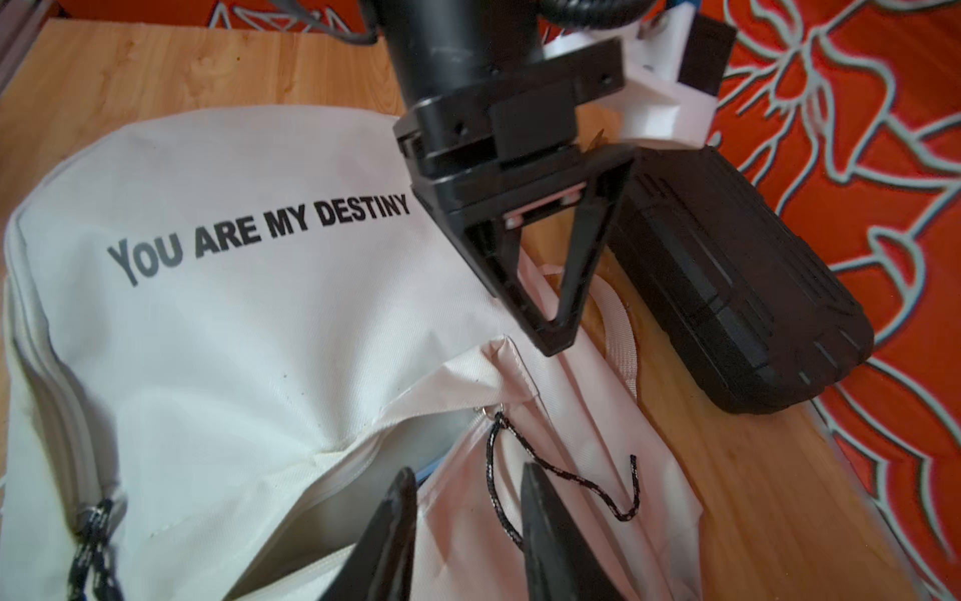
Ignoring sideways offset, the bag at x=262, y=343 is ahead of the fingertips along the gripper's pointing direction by 0.076 meters.
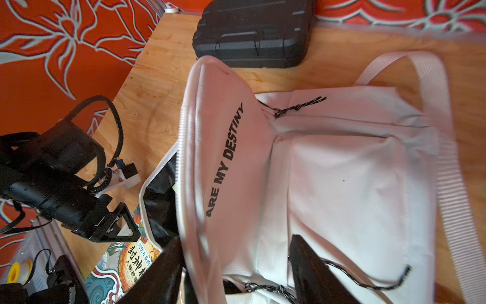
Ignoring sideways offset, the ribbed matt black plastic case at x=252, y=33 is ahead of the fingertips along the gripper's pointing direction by 0.317 meters.
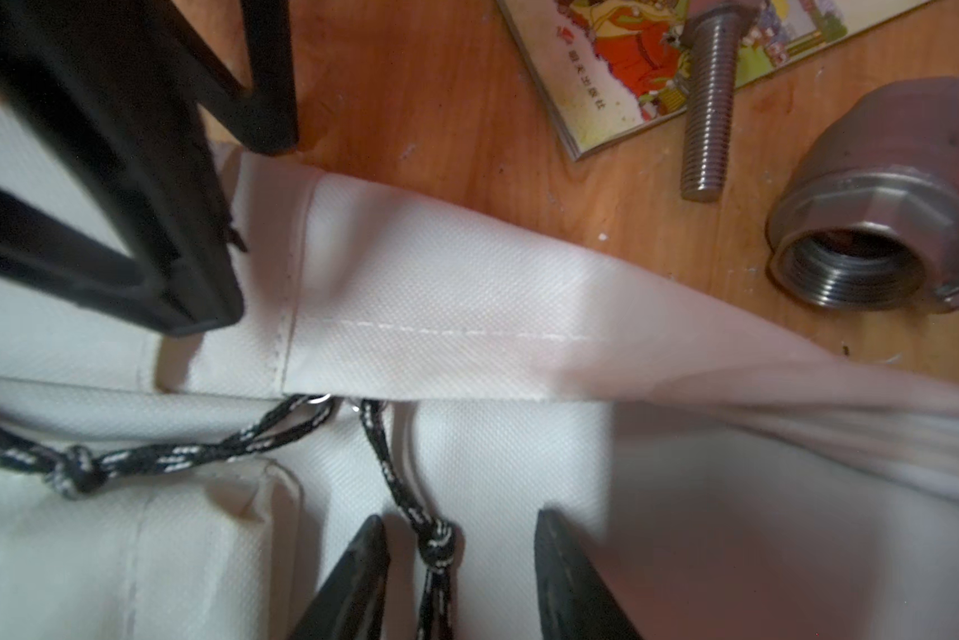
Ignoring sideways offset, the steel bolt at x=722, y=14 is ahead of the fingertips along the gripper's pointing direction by 0.094 meters.
